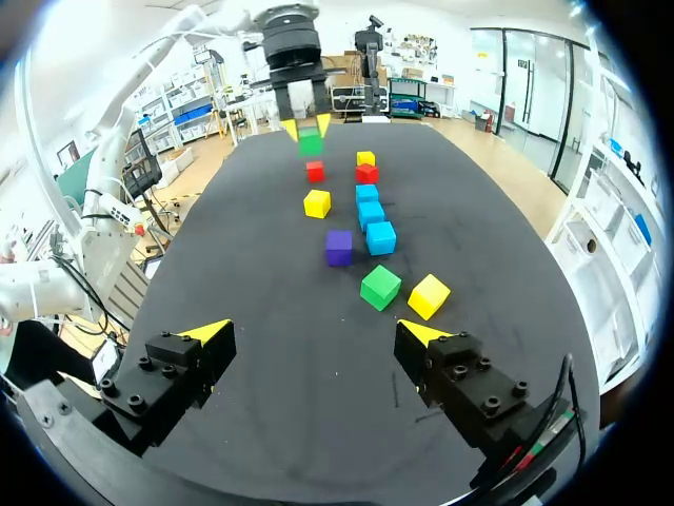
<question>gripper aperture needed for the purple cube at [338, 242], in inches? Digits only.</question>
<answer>1.2</answer>
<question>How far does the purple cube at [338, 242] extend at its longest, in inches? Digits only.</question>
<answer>1.7</answer>
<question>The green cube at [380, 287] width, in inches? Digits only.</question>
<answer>1.4</answer>
